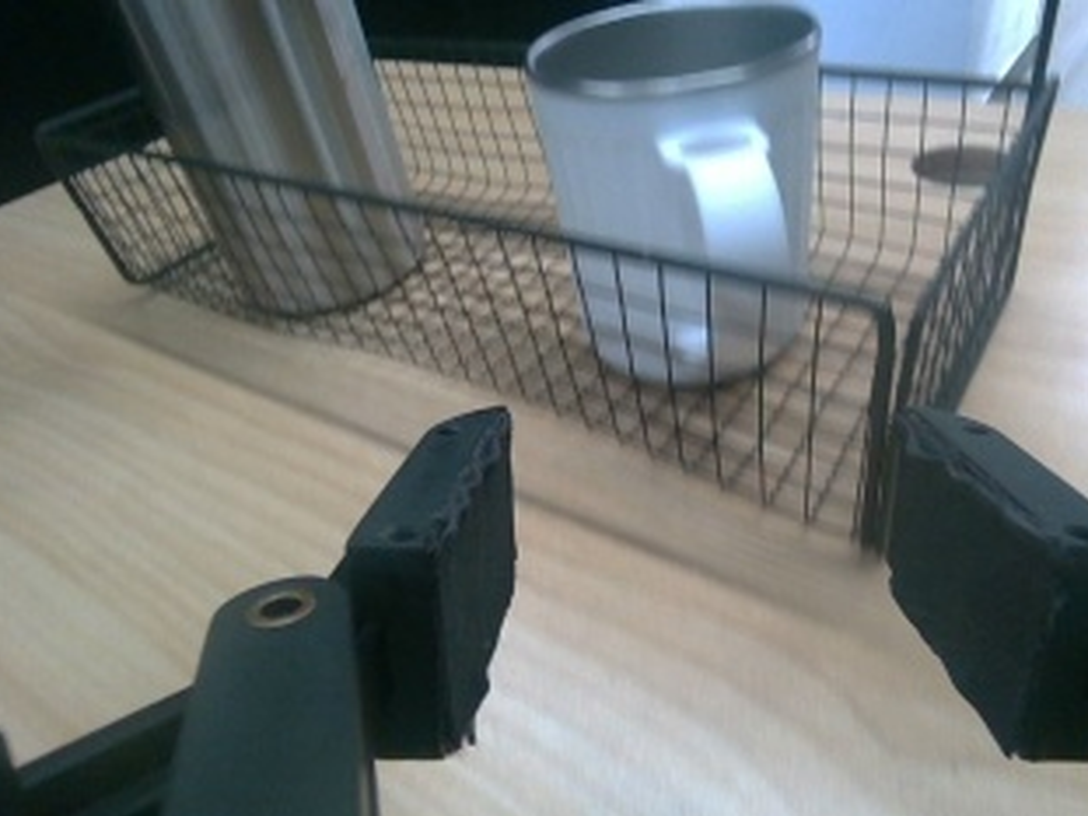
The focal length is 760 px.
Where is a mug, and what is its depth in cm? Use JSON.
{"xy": [673, 89], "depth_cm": 19.2}
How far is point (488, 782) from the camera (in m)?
0.167
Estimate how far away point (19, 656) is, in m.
0.211
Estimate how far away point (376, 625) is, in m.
0.070
